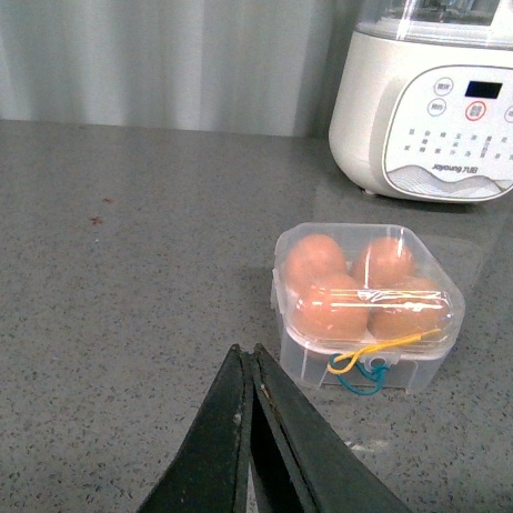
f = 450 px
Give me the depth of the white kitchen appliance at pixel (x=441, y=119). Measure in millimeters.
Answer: About 431 millimeters from the camera.
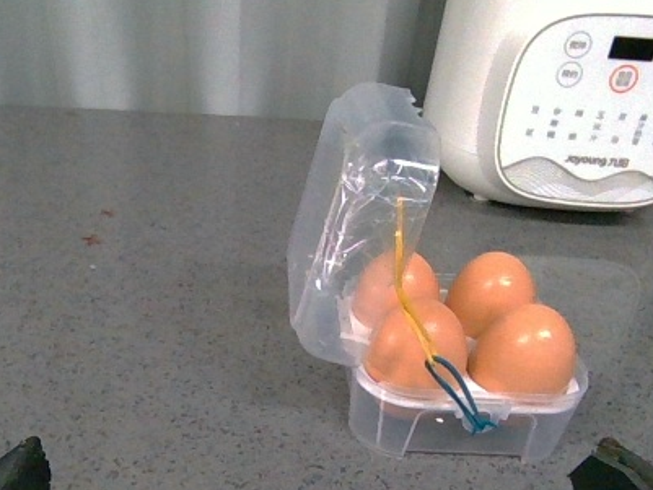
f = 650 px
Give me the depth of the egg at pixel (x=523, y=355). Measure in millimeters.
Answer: About 257 millimeters from the camera.
